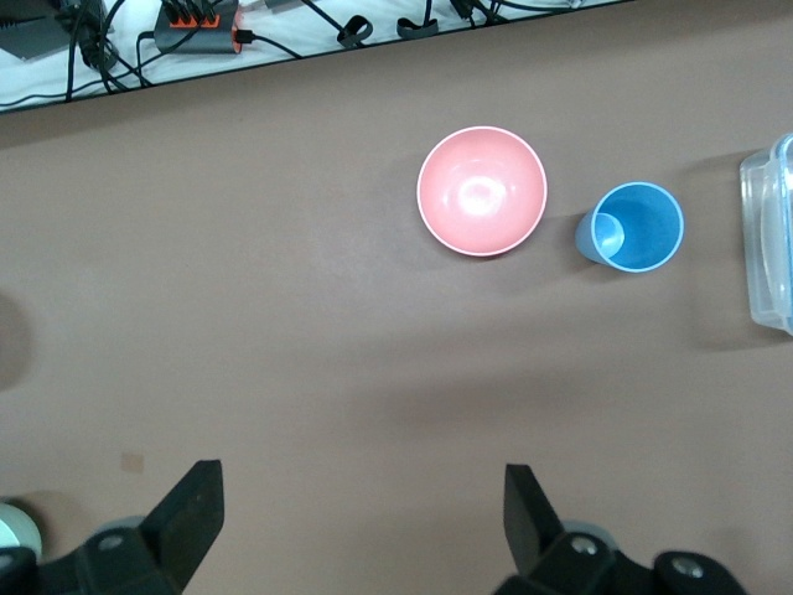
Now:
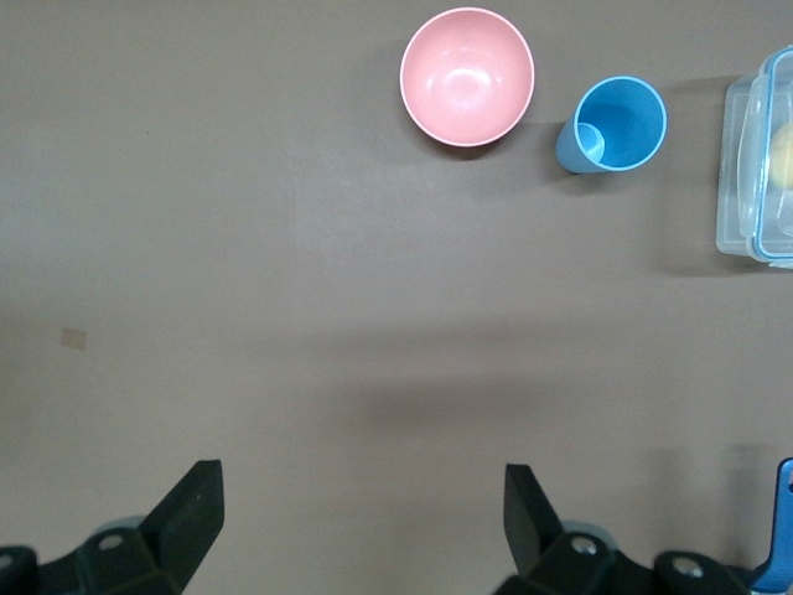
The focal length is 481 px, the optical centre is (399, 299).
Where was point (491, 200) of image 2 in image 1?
[517, 296]
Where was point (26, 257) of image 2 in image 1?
[85, 390]
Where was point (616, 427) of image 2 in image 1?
[672, 508]
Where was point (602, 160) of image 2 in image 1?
[623, 247]
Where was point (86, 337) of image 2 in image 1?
[144, 461]
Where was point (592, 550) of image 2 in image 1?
on the gripper
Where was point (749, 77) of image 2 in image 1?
[760, 157]
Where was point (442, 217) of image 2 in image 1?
[472, 317]
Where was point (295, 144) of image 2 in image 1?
[324, 262]
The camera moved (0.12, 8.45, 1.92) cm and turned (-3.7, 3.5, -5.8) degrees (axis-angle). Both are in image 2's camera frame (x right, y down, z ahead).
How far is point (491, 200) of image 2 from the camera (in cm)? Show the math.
Match in image 1: (517, 296)
Lens distortion: small
With the camera's turn undone = (517, 296) rotated by (3.7, -3.5, 5.8) degrees = (488, 276)
Shift in y = 276 - 200 = 76 px
Pixels from centre = 276 - 299 = -23 px
Depth = (focal length * move down - pixels from centre * move ahead) / shift = (481 * 8.45 - (-23) * 1.92) / 76 = (4064.45 - (-44.16)) / 76 = 4108.61 / 76 = 54.1 cm
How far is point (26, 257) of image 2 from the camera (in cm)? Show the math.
Match in image 1: (85, 390)
Lens distortion: small
With the camera's turn undone = (85, 390) rotated by (3.7, -3.5, 5.8) degrees = (38, 327)
Shift in y = 327 - 257 = 70 px
Pixels from centre = 327 - 299 = 28 px
Depth = (focal length * move down - pixels from centre * move ahead) / shift = (481 * 8.45 - 28 * 1.92) / 70 = (4064.45 - 53.76) / 70 = 4010.69 / 70 = 57.3 cm
